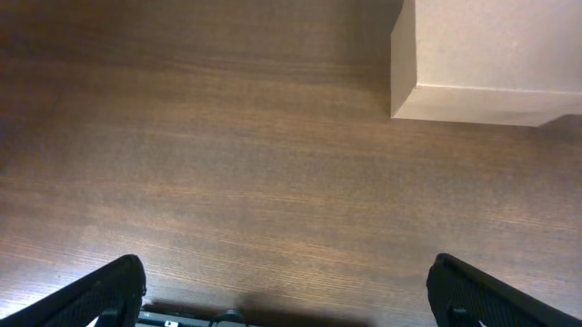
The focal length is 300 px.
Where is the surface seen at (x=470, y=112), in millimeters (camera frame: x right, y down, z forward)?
(217, -64, 357)

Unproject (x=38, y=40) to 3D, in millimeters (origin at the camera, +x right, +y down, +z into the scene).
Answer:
(-397, -195, 458)

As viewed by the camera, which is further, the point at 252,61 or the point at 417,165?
the point at 252,61

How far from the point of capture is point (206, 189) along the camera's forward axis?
388mm

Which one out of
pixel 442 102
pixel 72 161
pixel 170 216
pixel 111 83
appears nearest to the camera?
pixel 442 102

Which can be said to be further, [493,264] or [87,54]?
[87,54]

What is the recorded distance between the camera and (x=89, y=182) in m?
0.398

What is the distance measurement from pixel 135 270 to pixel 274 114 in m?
0.336

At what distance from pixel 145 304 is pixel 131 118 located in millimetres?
250

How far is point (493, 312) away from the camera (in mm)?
67

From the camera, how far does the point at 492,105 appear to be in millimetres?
334

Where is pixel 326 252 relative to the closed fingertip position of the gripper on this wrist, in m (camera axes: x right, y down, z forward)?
(0.044, 0.075, 0.268)

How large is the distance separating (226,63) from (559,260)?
1.640ft

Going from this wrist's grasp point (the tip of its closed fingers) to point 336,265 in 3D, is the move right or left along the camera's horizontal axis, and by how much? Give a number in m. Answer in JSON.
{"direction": "right", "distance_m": 0.054}

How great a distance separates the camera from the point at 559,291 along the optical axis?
342 millimetres

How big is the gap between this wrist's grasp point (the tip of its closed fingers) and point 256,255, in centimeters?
28.5

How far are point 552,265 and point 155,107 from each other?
0.549 meters

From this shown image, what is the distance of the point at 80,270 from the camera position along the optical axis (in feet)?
1.215

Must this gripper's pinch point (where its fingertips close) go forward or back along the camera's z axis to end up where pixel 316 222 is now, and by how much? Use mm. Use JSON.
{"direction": "forward", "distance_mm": 277}

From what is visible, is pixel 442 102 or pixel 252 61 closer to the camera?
pixel 442 102

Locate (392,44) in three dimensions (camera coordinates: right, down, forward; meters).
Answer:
(0.144, -0.174, 0.422)

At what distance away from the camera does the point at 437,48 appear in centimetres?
31.0

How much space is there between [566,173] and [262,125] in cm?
40.0

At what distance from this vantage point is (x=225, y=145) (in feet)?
1.318

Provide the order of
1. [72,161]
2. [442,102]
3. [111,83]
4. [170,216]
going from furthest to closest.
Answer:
[111,83], [72,161], [170,216], [442,102]

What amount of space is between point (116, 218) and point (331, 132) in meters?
0.306

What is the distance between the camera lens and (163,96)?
424 millimetres
